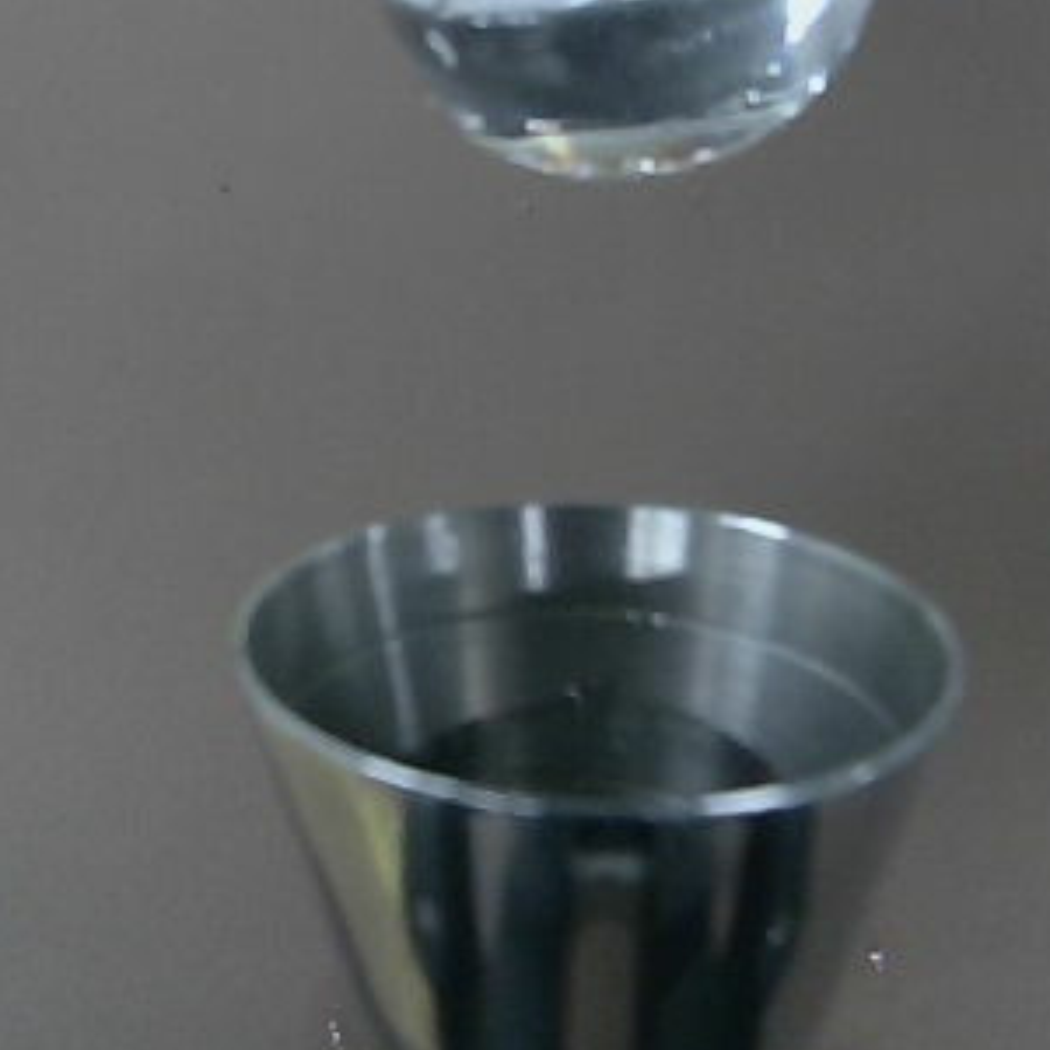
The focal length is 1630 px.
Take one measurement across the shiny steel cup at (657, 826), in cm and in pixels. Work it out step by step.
Real span ≈ 3.6 cm
Opposite edges: (299, 826), (890, 826)
Span in the image = 890 - 299 = 591 px
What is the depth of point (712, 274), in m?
0.46
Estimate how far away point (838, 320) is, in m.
0.45
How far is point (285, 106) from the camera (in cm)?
53.7
